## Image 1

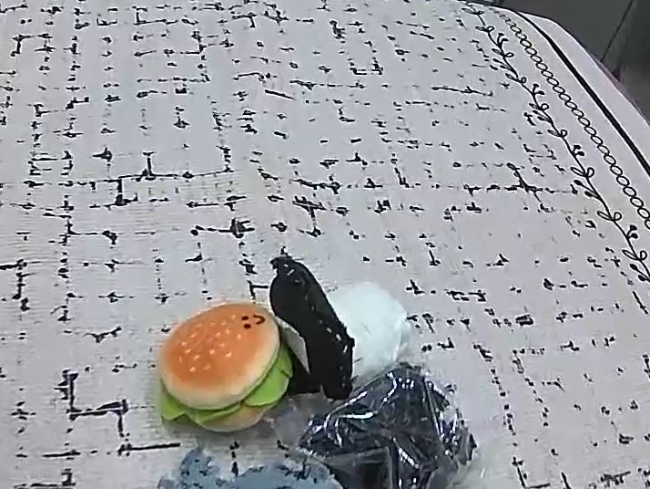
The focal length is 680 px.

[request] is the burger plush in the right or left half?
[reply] Left.
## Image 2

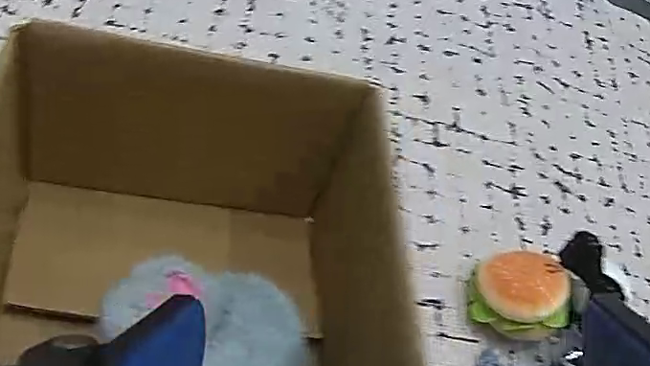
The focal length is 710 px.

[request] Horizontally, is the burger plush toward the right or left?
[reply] Right.
